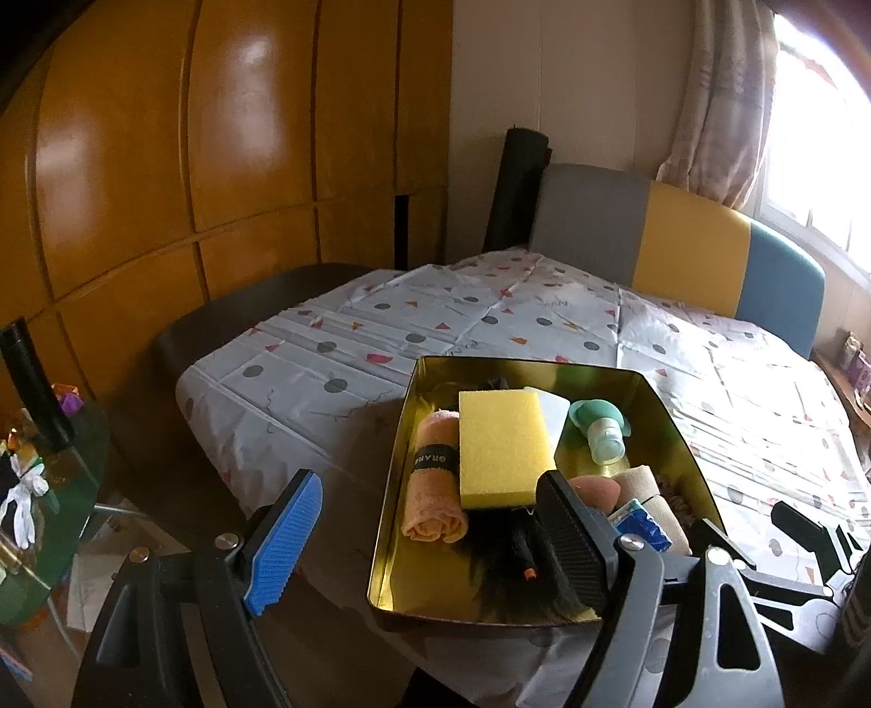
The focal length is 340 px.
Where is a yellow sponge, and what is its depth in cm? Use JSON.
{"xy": [503, 433], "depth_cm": 24.4}
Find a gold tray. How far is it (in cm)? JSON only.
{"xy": [418, 581], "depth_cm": 21.3}
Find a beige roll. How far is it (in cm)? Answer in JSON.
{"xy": [434, 514], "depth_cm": 22.2}
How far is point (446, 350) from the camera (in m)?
0.478
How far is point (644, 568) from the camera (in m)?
0.057
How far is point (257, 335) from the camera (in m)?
0.512
